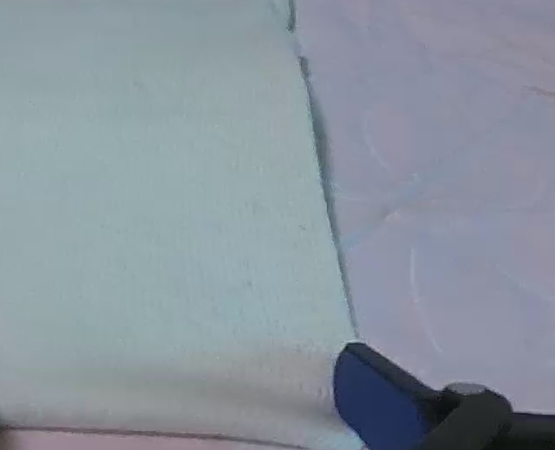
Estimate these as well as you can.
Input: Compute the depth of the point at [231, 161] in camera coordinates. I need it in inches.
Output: Close to 8.3in.
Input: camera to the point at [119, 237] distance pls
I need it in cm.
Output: That's 17.9cm.
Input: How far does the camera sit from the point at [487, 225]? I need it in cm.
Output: It's about 20.4cm away.
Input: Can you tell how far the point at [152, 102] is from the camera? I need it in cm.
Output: It's 23.3cm away.
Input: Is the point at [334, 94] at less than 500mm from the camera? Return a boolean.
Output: true
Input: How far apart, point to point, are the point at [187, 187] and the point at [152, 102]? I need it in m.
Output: It's about 0.052m.
